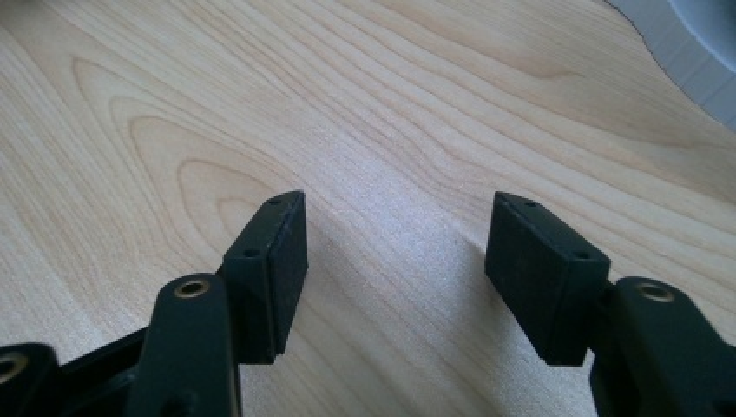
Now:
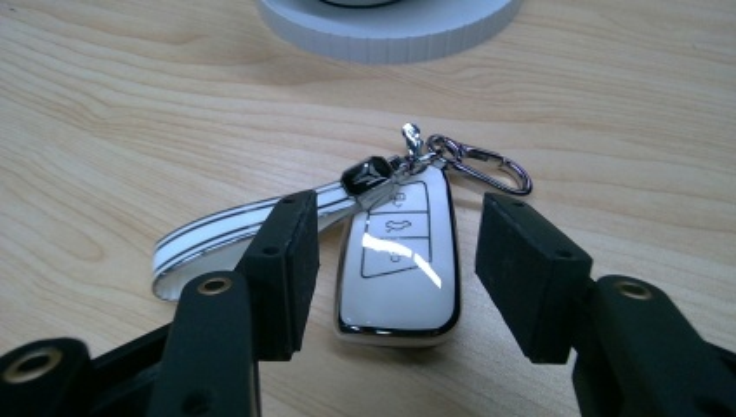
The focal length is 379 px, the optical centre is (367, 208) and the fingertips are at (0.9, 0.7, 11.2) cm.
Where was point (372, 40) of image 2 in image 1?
out of view
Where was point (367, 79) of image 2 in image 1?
out of view
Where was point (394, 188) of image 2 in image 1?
out of view
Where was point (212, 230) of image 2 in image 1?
out of view
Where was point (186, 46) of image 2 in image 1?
[552, 83]
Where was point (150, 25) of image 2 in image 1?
[489, 33]
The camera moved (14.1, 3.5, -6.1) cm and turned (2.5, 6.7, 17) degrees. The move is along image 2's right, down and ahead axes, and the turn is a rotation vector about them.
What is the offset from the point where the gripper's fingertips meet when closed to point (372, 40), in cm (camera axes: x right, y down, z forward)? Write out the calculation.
In image 1: out of view, so can't triangulate
Depth by eye ≈ 18.9 cm
Right of the camera = (x - centre x) * depth / focal length = (372 - 367) * 18.9 / 379 = 0.2 cm
Down from the camera = (y - centre y) * depth / focal length = (40 - 208) * 18.9 / 379 = -8.4 cm
From the fingertips = (right, down, depth) - fingertips = (0.2, -8.4, 18.9) - (0.9, 0.7, 11.2) = (-0.7, -9.1, 7.7) cm
Would the fingertips close on that exact spot? no
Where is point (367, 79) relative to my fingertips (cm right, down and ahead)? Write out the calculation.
In image 1: out of view, so can't triangulate
Depth by eye ≈ 19.2 cm
Right of the camera = (x - centre x) * depth / focal length = (367 - 367) * 19.2 / 379 = 0.0 cm
Down from the camera = (y - centre y) * depth / focal length = (79 - 208) * 19.2 / 379 = -6.5 cm
From the fingertips = (right, down, depth) - fingertips = (0.0, -6.5, 19.2) - (0.9, 0.7, 11.2) = (-0.9, -7.2, 8.0) cm
Would the fingertips close on that exact spot? no
